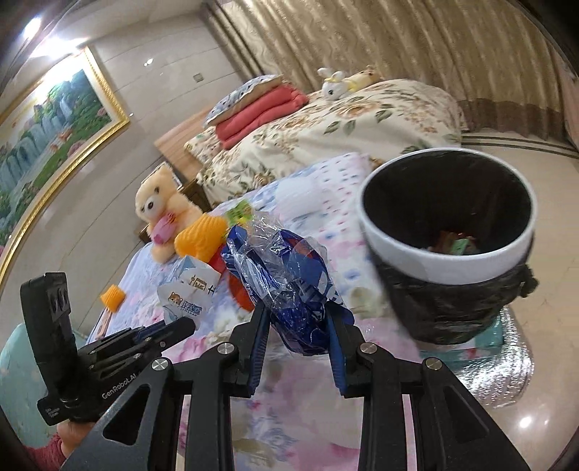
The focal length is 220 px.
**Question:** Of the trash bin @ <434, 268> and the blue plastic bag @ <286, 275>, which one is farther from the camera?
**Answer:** trash bin

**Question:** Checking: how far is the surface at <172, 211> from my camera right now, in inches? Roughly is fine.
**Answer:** 18

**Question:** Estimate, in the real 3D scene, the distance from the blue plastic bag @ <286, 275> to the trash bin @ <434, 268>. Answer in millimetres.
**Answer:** 111

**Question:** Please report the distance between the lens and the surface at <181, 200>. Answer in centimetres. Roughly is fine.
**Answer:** 46

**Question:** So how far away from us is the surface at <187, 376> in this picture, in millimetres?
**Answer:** 66

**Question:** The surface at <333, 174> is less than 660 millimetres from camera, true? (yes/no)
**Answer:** Yes.

